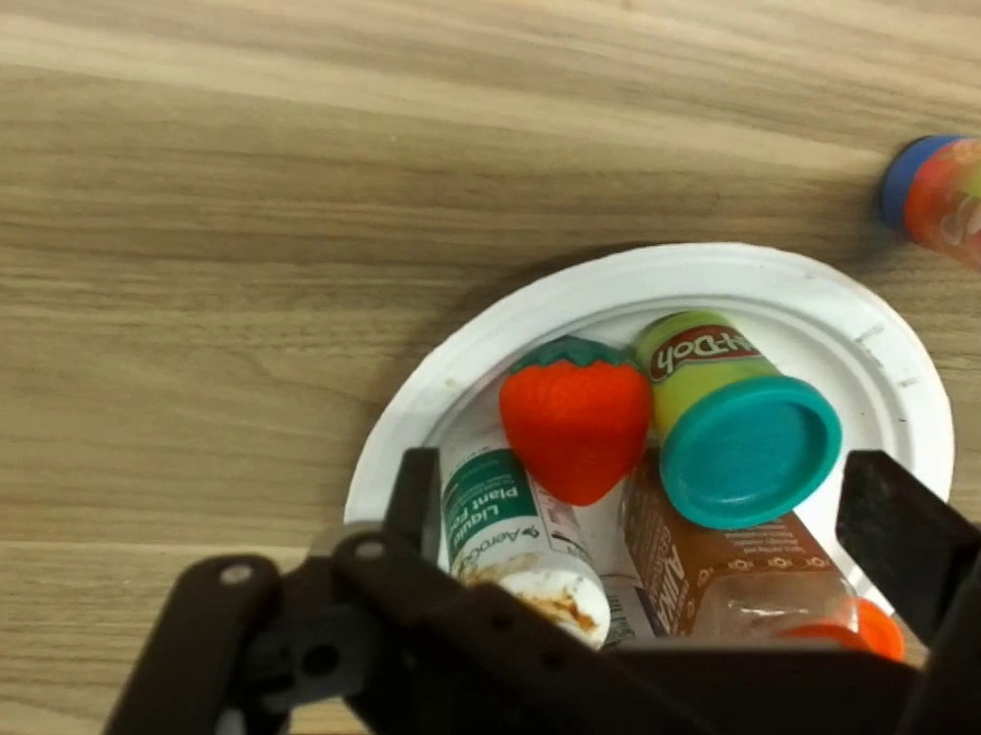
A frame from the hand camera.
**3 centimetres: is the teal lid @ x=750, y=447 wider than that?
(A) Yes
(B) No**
A

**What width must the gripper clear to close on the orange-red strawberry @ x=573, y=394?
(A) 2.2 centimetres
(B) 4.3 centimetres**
B

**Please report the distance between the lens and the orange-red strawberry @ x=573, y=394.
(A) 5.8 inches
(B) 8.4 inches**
B

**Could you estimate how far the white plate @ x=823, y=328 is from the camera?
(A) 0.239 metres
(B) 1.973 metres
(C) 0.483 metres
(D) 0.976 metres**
A

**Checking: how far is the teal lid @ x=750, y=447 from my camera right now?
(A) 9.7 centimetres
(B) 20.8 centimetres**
B

